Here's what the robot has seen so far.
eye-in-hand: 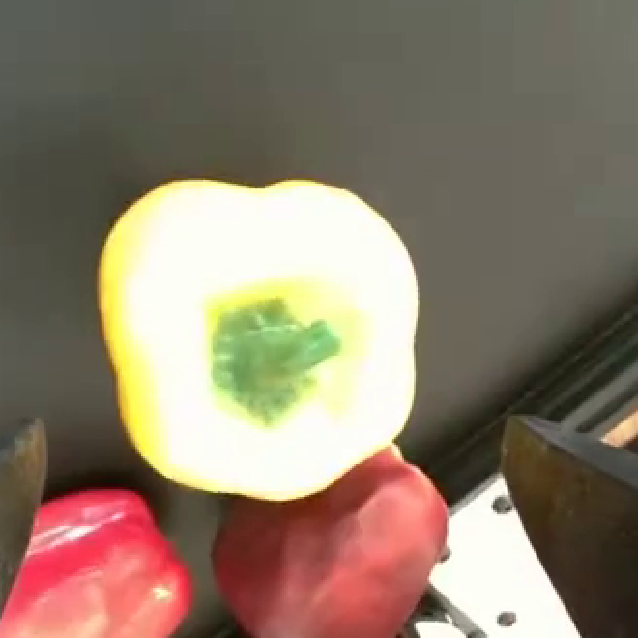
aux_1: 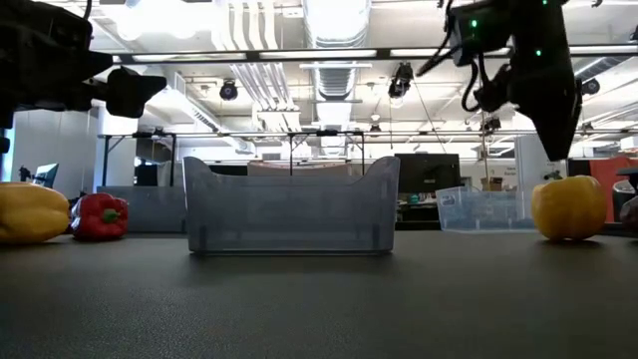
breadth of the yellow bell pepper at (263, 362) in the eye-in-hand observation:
0.068m.
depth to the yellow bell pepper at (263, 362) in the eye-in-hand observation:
0.133m.
